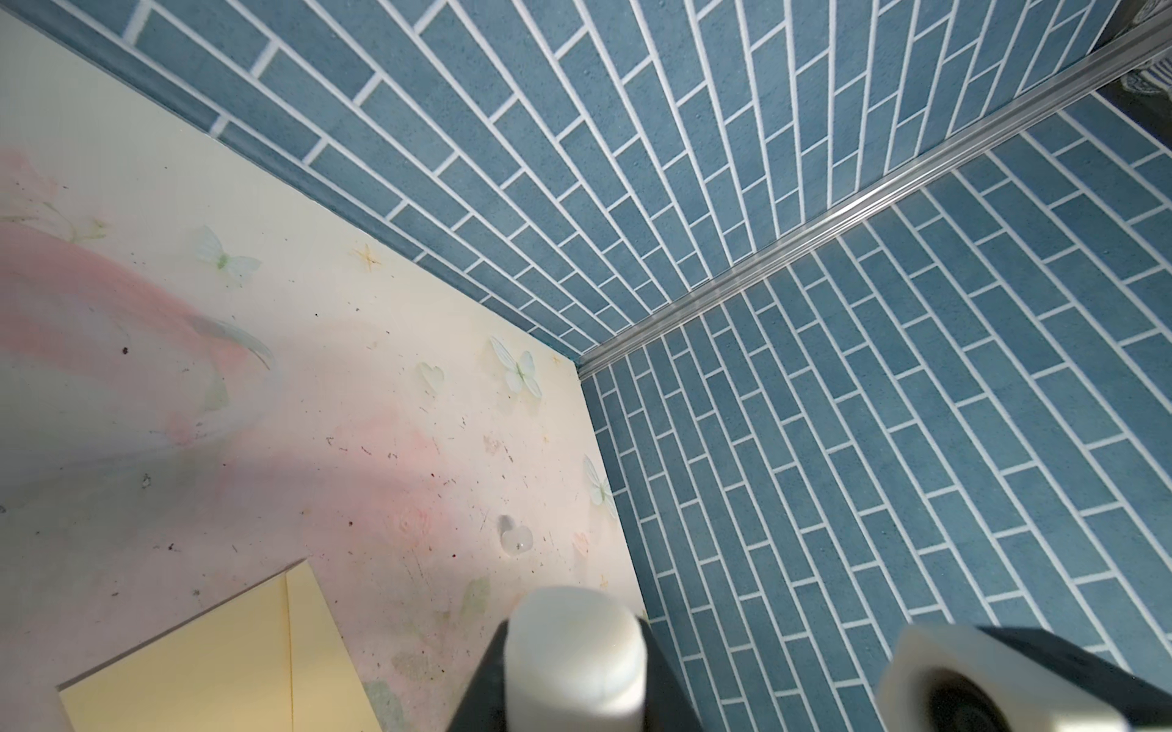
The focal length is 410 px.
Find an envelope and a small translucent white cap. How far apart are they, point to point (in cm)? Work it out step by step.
Envelope: pixel (254, 667), depth ~ 22.9 cm
Small translucent white cap: pixel (575, 649), depth ~ 6.2 cm
Difference across the image ~ 20.6 cm
Depth difference = 22.9 - 6.2 = 16.7 cm
Straight-line distance = sqrt(difference across the image**2 + depth difference**2) = sqrt(20.6**2 + 16.7**2) = 26.5 cm
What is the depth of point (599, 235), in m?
0.590
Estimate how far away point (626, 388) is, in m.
0.829
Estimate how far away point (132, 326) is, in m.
0.248
